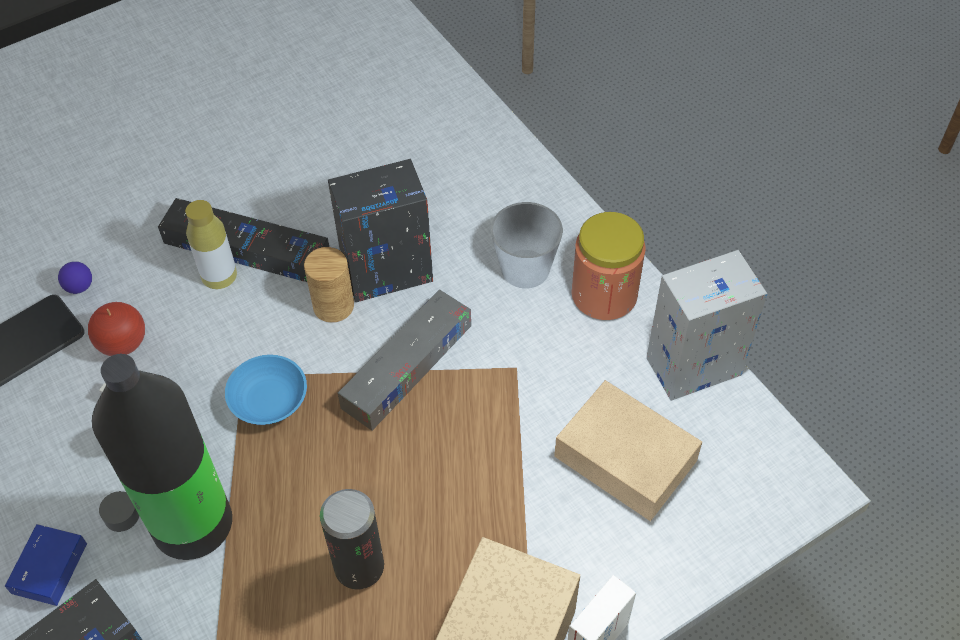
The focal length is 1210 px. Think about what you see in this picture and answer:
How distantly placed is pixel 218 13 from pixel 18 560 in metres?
0.876

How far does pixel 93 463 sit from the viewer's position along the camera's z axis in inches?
53.31

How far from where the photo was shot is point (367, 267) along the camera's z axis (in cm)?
142.8

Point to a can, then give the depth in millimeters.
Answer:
(352, 538), 1157 millimeters

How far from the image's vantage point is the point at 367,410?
4.410 feet

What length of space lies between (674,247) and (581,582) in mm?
1478

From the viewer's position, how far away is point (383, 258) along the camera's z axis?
1.424 metres

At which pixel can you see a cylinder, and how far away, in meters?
(329, 284), 1.396 meters

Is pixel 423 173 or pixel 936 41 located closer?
pixel 423 173

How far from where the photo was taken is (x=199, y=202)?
4.613 feet

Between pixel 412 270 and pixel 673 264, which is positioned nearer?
pixel 412 270

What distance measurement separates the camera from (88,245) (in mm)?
1532

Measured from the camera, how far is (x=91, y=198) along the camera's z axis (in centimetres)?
157.7

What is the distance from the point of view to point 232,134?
163.9 centimetres

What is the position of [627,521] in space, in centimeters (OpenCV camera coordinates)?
(16.0, 21.8, 130.7)

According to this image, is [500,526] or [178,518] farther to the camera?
[500,526]

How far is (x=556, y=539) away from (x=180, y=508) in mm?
395

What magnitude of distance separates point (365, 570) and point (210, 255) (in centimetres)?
44.2

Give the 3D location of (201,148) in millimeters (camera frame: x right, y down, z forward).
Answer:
(-375, -231, 1625)
